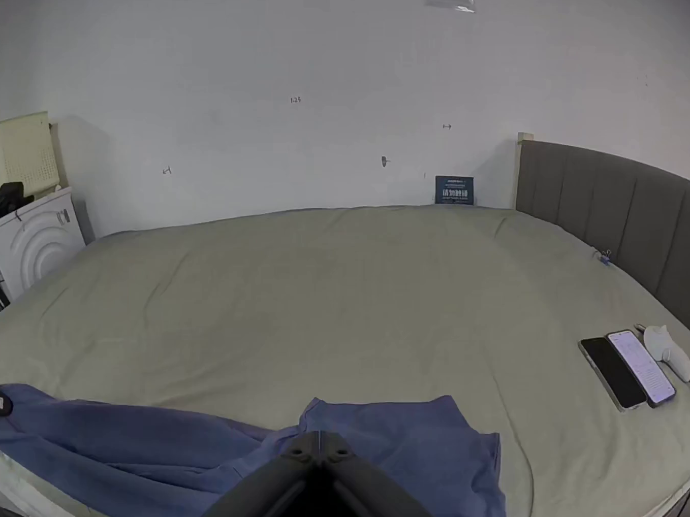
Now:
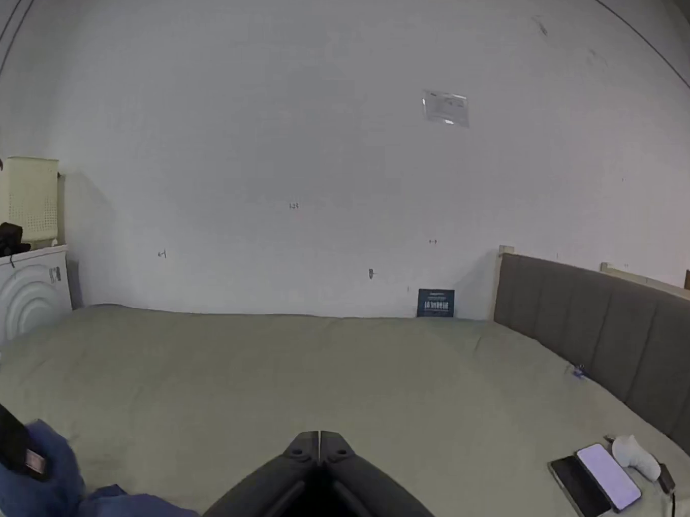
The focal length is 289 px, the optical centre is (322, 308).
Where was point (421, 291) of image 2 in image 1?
[439, 178]
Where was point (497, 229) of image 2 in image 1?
[514, 116]
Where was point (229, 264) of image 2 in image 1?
[235, 167]
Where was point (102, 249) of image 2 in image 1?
[106, 181]
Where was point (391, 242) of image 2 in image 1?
[403, 128]
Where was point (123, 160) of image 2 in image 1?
[112, 91]
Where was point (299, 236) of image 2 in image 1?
[304, 129]
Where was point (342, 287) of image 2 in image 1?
[355, 178]
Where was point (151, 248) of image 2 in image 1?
[154, 168]
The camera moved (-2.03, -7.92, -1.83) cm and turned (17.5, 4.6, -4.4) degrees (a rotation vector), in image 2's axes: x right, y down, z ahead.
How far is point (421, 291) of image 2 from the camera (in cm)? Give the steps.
Match in image 1: (439, 178)
Lens distortion: too large to triangulate
Estimated depth ~ 124.8 cm
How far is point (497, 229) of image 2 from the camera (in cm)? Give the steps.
Match in image 1: (514, 116)
Lens distortion: too large to triangulate
Estimated depth ~ 116.3 cm
